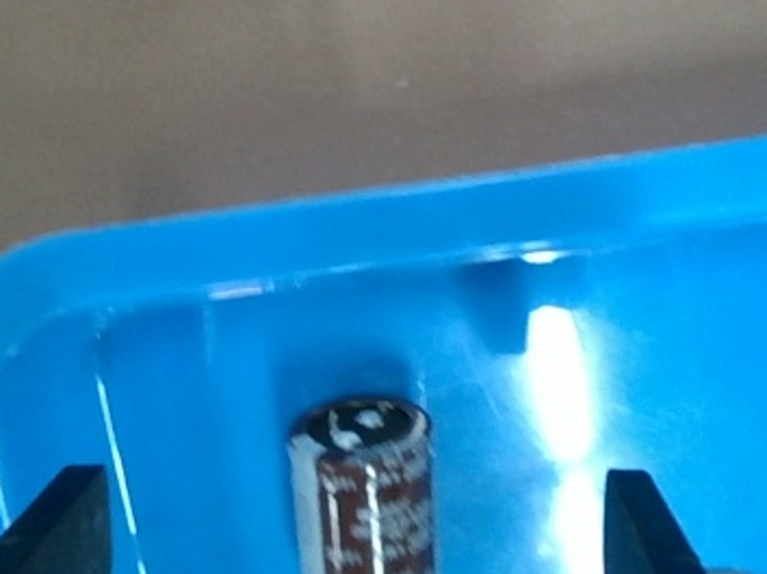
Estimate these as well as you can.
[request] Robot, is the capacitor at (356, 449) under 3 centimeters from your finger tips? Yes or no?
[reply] yes
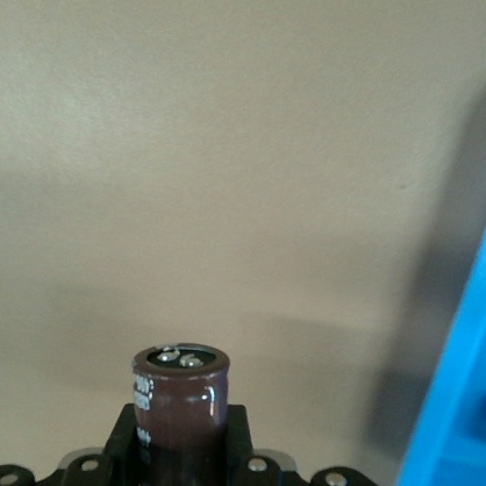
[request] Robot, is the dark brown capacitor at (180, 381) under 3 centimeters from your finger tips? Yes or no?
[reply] no
